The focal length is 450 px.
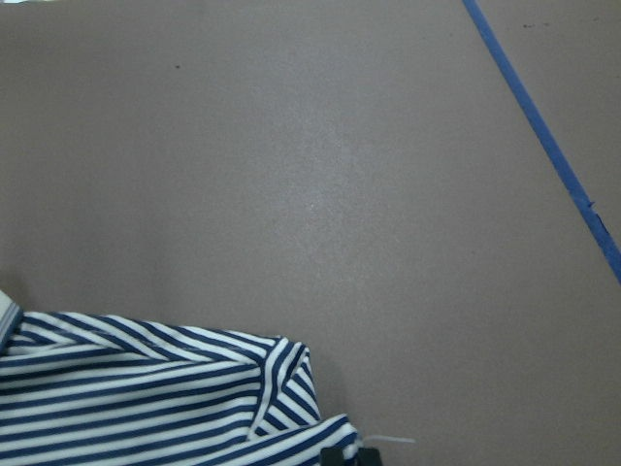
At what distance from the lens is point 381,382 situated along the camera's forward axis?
8.14 inches

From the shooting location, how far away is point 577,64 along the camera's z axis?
1.031 feet

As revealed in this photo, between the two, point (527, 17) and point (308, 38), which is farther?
point (527, 17)

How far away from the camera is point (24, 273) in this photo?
0.219m

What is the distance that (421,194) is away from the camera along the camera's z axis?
0.256 meters

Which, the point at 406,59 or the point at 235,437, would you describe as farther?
the point at 406,59

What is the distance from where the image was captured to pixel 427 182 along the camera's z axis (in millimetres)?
260

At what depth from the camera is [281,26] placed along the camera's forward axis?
0.313m

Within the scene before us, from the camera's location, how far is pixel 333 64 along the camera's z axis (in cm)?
29.9

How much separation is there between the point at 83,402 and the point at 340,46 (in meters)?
0.260

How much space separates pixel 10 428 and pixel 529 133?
0.314 metres

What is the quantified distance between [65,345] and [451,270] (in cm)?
18.9

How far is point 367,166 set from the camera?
26.3cm

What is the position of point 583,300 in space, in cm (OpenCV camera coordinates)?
(14.1, 3.6, 23.2)

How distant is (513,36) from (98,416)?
34.9 centimetres

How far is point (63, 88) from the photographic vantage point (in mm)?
275

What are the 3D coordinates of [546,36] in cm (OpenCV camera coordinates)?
(17.1, -14.2, 32.6)

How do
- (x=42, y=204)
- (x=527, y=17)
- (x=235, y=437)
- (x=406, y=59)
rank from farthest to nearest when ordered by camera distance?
(x=527, y=17), (x=406, y=59), (x=42, y=204), (x=235, y=437)

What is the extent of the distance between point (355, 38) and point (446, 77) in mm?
69

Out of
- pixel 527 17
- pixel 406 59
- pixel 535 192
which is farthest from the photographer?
pixel 527 17

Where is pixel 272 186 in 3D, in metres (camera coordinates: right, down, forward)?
(-0.022, -0.025, 0.252)

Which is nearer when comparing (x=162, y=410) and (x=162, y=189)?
(x=162, y=410)
